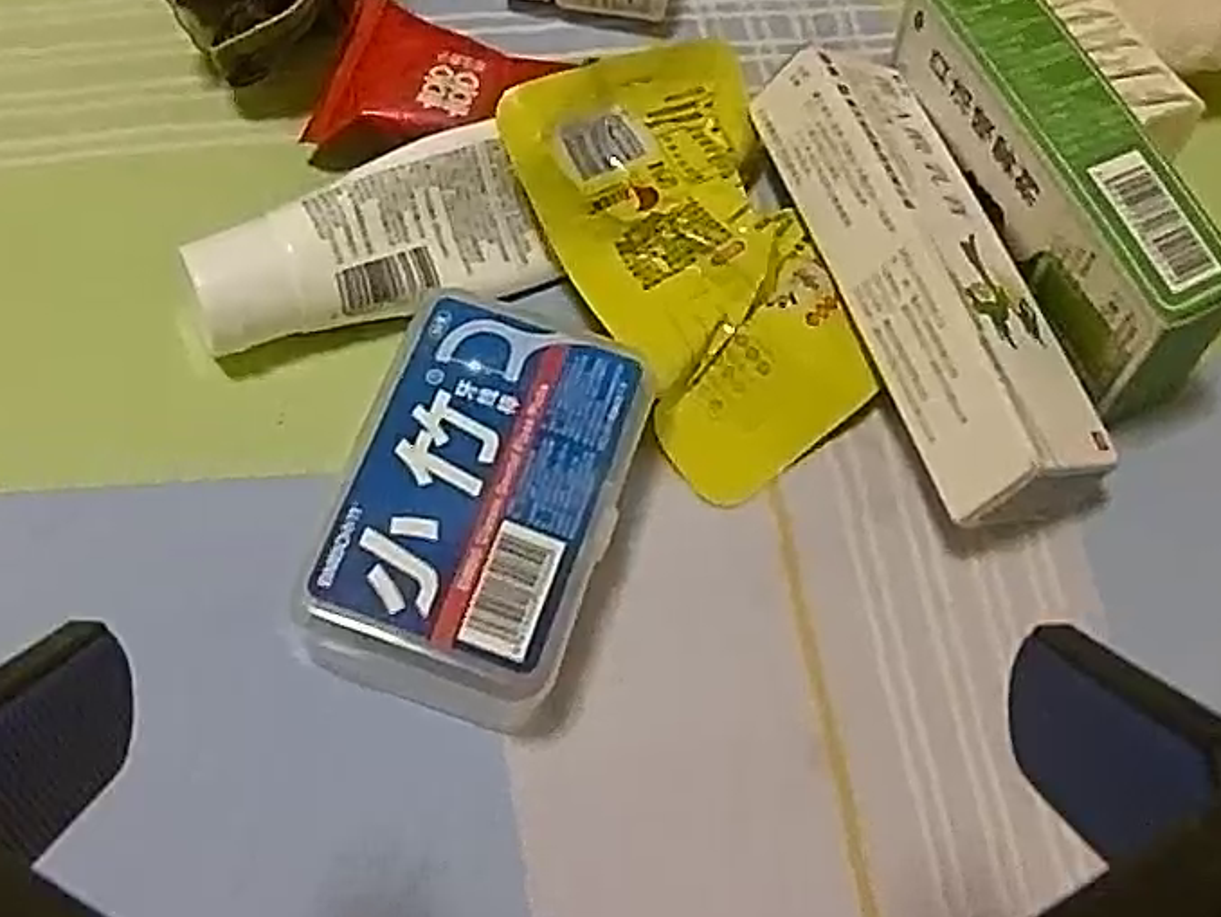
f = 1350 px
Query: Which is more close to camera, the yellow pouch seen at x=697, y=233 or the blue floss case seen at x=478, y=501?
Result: the blue floss case
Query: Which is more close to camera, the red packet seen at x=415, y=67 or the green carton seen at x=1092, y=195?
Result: the green carton
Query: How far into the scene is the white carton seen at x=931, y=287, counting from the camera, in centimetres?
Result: approx. 30.4 centimetres
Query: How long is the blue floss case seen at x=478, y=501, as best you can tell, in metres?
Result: approx. 0.085 metres
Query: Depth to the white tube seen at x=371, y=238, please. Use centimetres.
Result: approx. 31.3 centimetres
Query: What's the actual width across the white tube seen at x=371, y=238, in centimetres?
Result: approx. 3.5 centimetres
